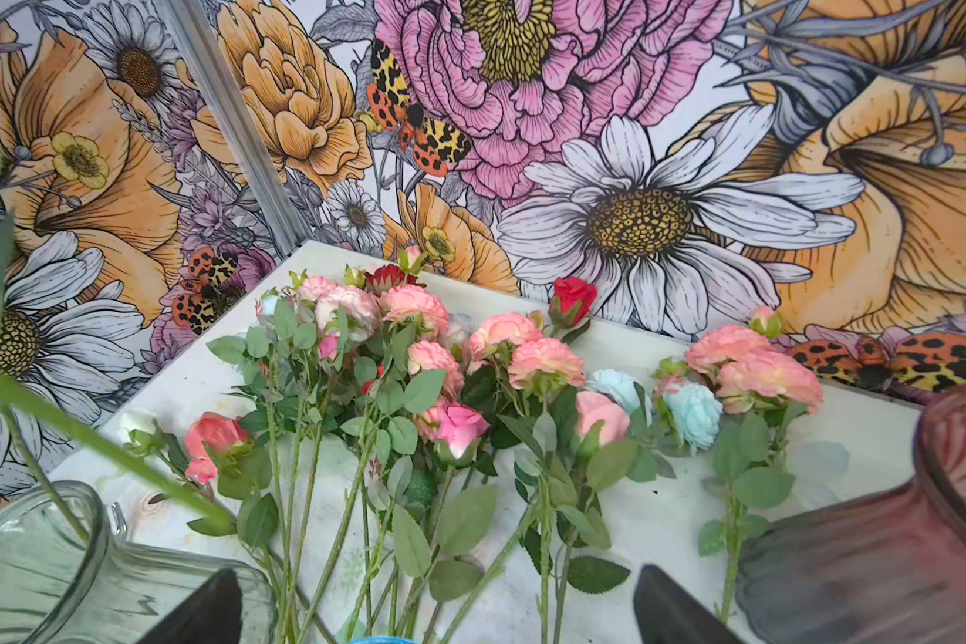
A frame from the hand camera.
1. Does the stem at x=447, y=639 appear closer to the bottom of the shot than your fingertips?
Yes.
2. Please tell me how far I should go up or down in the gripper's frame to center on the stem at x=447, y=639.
Down: 26.5 cm.
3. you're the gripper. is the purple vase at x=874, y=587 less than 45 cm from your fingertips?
Yes.
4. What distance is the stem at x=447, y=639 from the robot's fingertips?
Around 29.9 cm.
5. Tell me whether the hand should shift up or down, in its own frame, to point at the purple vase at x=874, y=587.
Down.
